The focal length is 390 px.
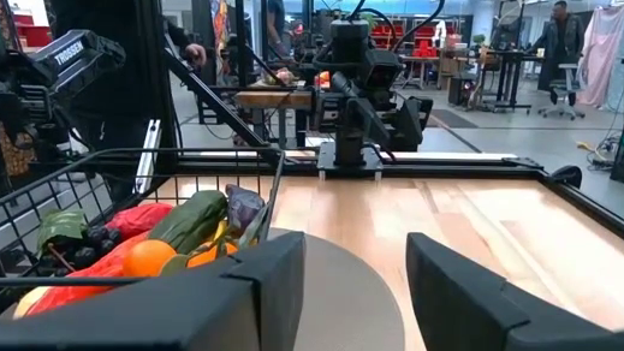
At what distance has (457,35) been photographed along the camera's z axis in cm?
478.5

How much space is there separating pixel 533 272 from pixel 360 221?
0.23 meters

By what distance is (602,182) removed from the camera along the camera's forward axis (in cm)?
337.6

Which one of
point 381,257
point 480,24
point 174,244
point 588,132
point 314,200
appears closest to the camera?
point 174,244

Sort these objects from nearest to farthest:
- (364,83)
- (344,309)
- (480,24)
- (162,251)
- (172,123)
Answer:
(162,251) < (344,309) < (364,83) < (172,123) < (480,24)

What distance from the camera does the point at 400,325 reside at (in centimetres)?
35.5

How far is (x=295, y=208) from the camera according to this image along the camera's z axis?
0.62m

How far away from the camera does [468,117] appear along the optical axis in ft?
16.06

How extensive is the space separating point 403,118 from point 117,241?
1.400 feet

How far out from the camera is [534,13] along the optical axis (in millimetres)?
4665

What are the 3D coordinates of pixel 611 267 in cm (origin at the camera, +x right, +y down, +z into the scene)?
(35.5, 10.9, 44.2)

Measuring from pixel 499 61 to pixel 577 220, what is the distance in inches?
187.89

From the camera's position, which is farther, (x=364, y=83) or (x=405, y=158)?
(x=405, y=158)

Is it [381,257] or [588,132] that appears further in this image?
[588,132]

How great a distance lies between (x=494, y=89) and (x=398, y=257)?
5.14 m

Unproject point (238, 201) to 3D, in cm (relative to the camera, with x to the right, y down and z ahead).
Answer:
(-6.9, 2.4, 36.8)

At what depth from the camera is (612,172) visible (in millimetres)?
3307

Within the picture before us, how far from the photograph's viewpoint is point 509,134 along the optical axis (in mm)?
4073

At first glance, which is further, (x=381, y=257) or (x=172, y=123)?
(x=172, y=123)

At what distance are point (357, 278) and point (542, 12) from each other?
543.1 cm

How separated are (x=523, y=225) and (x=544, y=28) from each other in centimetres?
505.0

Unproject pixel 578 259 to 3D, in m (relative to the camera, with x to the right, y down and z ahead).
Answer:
(0.328, 0.103, 0.461)

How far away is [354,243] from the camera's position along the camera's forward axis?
508 millimetres
